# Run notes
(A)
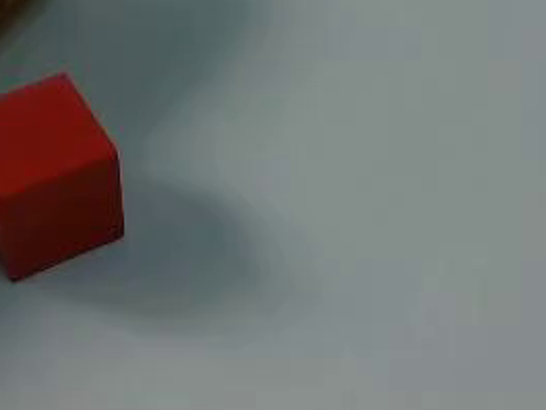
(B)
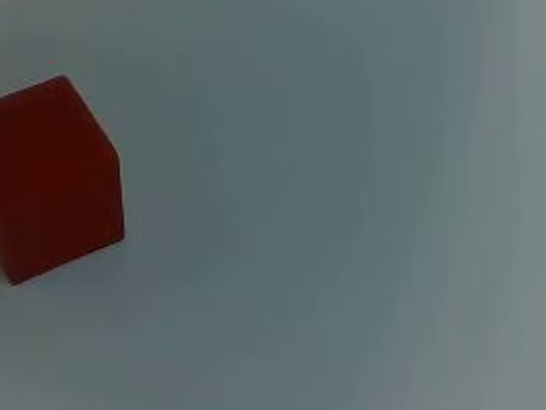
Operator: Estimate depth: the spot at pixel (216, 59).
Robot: 57.6 centimetres
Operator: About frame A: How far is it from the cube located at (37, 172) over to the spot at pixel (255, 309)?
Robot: 9.9 centimetres
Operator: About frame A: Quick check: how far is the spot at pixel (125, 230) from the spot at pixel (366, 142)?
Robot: 11.4 centimetres
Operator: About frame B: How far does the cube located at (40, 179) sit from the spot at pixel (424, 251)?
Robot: 15.8 centimetres
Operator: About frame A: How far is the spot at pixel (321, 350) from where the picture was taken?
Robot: 47.2 centimetres
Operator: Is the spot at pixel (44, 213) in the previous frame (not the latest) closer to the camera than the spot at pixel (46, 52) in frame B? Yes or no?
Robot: Yes
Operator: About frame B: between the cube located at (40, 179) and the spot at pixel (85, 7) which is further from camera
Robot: The spot at pixel (85, 7)
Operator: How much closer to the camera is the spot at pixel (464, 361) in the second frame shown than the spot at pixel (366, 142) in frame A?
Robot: 7.1 centimetres
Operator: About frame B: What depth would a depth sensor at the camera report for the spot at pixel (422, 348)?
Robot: 47.6 centimetres
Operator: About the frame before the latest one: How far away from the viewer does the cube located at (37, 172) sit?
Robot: 45.0 centimetres
